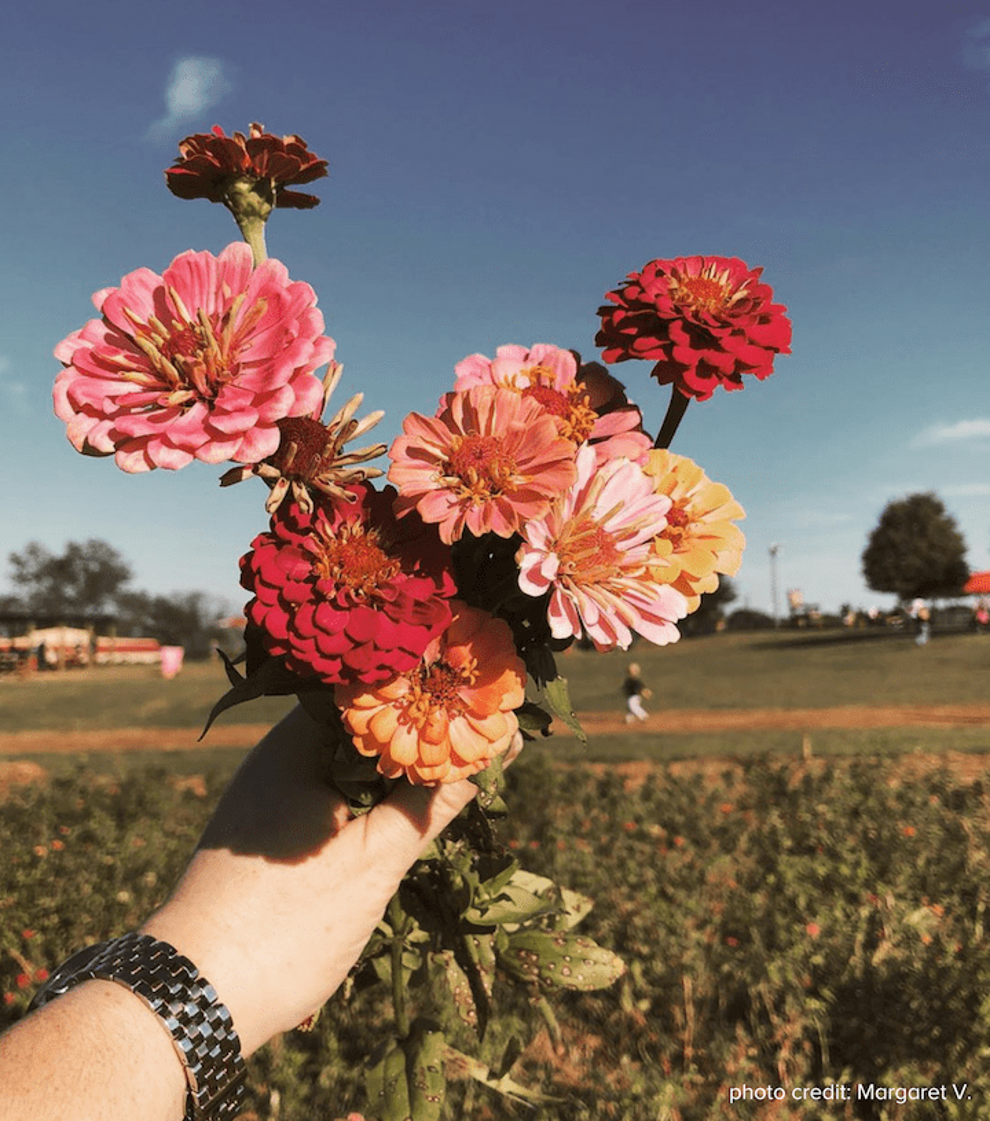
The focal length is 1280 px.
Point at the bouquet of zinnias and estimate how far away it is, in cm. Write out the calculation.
Pixel: (426, 544)
Edges: (255, 125), (585, 984)
Apparent span = √((585 − 255)² + (984 − 125)²) = 920 px
Actual span ≈ 30.6 cm
Distance from the camera = focal length × actual span ÷ apparent span = 1280 × 30.6 ÷ 920 = 42.6 cm
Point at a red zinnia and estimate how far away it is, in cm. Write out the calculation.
Pixel: (348, 588)
Edges: (241, 580), (453, 594)
Apparent span = √((453 − 241)² + (594 − 580)²) = 212 px
Actual span ≈ 6.8 cm
Distance from the camera = focal length × actual span ÷ apparent span = 1280 × 6.8 ÷ 212 = 41.1 cm
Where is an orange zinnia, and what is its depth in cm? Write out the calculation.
Pixel: (442, 704)
Edges: (369, 756), (514, 649)
Apparent span = √((514 − 369)² + (756 − 649)²) = 180 px
Actual span ≈ 6.1 cm
Distance from the camera = focal length × actual span ÷ apparent span = 1280 × 6.1 ÷ 180 = 43.4 cm
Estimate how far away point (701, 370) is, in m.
0.451
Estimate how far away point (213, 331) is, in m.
0.399
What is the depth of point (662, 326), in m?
0.458
